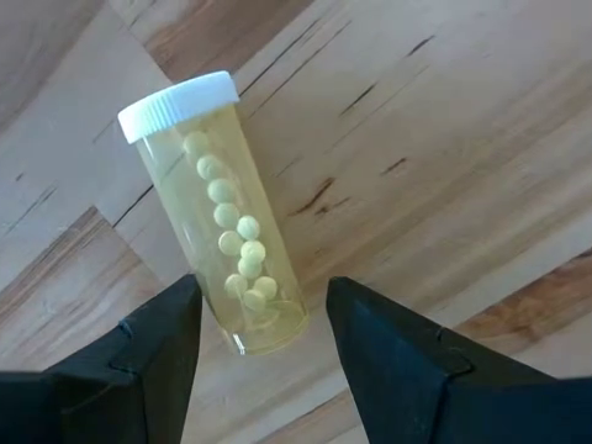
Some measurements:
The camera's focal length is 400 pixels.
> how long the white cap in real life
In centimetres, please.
2.7 cm
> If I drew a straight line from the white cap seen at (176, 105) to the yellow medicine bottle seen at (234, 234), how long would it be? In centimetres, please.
3.1 cm
